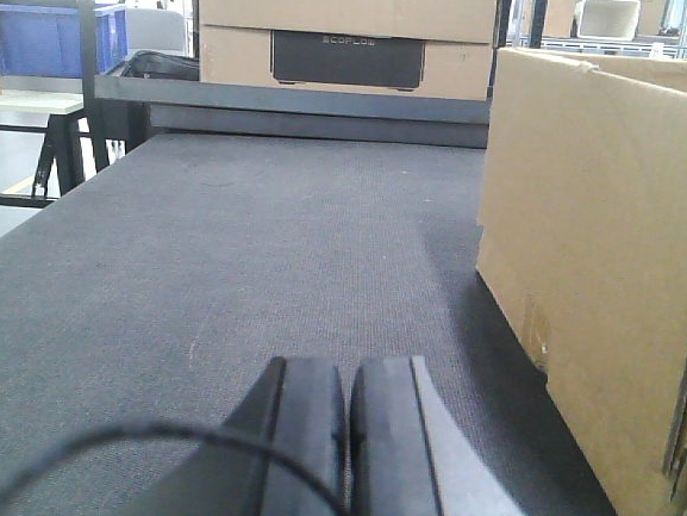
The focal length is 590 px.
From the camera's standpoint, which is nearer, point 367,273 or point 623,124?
point 623,124

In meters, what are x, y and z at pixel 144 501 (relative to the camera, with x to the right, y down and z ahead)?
(-0.023, 0.028, 0.070)

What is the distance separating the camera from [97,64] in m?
1.290

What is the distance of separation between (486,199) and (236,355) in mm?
249

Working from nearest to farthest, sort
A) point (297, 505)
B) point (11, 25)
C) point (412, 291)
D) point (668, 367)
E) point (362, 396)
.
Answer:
point (297, 505) < point (362, 396) < point (668, 367) < point (412, 291) < point (11, 25)

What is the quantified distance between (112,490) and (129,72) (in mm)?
1122

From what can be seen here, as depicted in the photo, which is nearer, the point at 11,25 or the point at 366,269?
the point at 366,269

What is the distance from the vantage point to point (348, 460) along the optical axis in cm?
8.9

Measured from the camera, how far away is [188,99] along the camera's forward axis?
909 mm

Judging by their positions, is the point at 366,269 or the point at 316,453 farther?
the point at 366,269

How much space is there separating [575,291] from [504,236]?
134 mm

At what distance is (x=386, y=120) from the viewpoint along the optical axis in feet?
3.089

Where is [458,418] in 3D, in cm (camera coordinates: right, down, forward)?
(6.6, 9.2, 34.8)

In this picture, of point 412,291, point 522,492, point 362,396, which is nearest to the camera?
point 362,396

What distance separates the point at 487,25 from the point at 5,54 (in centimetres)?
102.0

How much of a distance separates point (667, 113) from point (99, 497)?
300 mm

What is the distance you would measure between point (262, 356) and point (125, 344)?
92mm

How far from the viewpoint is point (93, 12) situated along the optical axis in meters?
1.244

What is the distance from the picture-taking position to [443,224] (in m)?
0.639

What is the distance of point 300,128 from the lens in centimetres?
94.2

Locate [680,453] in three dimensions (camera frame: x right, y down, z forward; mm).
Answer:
(130, 75, 237)

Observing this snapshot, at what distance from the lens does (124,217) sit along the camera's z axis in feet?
1.995

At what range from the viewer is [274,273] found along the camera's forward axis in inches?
19.99
